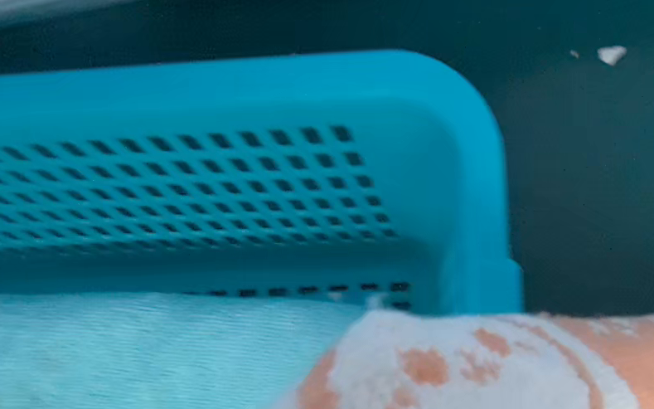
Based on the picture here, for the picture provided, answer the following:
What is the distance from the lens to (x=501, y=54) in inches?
11.20

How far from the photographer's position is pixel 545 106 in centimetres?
27.1

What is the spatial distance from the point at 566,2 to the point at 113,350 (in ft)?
0.828

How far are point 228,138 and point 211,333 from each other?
7.3cm

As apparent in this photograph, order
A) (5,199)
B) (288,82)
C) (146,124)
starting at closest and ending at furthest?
(288,82)
(146,124)
(5,199)

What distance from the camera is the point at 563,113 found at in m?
0.267

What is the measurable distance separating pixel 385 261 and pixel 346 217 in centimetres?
3.3

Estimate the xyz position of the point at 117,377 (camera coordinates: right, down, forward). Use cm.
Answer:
(-8.1, 6.7, 25.2)

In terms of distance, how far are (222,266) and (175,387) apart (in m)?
0.070

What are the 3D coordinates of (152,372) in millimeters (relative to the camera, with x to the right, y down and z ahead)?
(-67, 65, 247)

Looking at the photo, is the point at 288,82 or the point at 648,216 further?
the point at 648,216

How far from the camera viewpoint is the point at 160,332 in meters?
0.249

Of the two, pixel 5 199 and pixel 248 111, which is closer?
pixel 248 111

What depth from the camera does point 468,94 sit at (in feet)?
0.575

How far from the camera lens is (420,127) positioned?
0.188 m

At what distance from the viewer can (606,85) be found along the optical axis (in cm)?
26.3

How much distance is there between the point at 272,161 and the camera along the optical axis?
8.88 inches

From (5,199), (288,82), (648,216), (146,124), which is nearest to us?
(288,82)

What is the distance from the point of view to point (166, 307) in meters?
0.253

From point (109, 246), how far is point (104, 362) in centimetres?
6.6

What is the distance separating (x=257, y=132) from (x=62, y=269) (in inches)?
6.43

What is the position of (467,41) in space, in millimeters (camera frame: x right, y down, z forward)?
(72, -75, 292)
